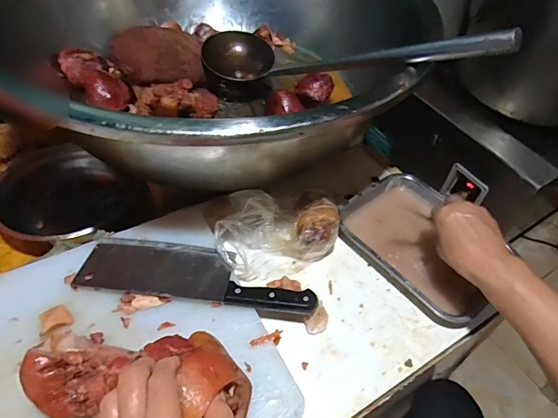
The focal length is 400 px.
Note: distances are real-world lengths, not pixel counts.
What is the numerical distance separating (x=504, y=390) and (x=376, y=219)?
845mm

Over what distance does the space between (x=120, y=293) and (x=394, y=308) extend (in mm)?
346

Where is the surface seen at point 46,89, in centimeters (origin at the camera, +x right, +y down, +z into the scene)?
(-39.7, -20.6, 71.4)

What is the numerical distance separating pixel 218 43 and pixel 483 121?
0.894 metres

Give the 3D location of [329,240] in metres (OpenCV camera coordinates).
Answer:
(0.070, 0.043, 0.545)

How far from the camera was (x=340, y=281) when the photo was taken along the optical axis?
547mm

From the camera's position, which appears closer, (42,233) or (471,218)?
(471,218)

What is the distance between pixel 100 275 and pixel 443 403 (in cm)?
54.0

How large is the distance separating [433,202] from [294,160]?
0.241 metres

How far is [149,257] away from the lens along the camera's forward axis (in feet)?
1.749

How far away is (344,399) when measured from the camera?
44.7 cm

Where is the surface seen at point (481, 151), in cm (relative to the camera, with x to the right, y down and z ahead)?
(59.8, -16.9, 113.5)

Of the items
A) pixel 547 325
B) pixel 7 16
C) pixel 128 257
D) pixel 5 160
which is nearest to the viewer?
pixel 547 325

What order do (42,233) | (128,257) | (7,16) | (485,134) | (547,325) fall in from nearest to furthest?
(547,325)
(128,257)
(7,16)
(42,233)
(485,134)

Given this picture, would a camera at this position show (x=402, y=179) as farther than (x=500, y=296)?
Yes

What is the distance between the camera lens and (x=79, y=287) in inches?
19.77

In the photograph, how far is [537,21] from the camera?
3.608ft

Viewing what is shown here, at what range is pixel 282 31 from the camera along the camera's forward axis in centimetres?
91.7

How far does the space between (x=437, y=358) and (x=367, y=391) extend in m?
0.102

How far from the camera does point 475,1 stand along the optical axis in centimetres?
119.5

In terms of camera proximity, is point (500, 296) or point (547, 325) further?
point (500, 296)

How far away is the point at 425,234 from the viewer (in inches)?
22.65

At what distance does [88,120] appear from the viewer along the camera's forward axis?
15.72 inches
